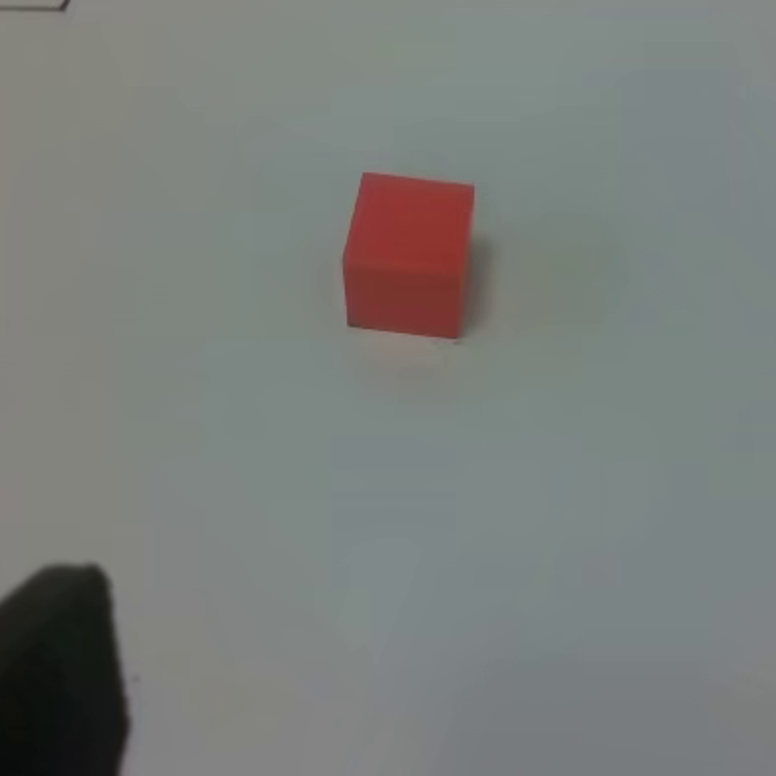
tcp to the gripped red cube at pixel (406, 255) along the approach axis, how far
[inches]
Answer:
Around 10.3 in
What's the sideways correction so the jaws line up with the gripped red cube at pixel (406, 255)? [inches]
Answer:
0.5 in left
